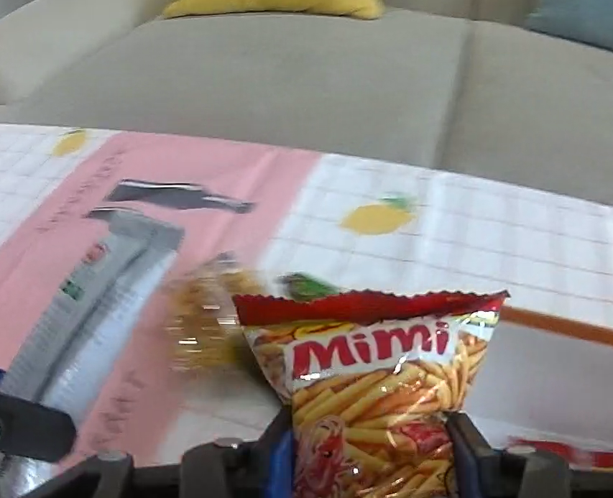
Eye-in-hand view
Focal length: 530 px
<question>The point at (75, 300) is how far from the camera? I need it in inches. Number only.</question>
<answer>6.7</answer>
<question>depth from camera for the sofa at (386, 99)
I need it in inches. Number only.</question>
<answer>28.8</answer>
